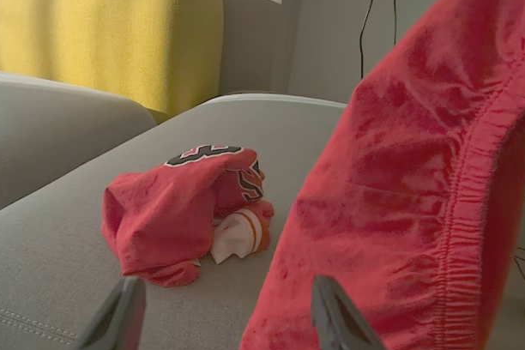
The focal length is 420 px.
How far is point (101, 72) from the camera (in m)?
1.131
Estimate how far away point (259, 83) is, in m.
1.311
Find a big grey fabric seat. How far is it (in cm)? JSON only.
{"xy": [11, 286], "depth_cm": 42.6}
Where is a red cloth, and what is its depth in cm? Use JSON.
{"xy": [163, 207], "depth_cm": 39.3}
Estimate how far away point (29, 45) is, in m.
1.174
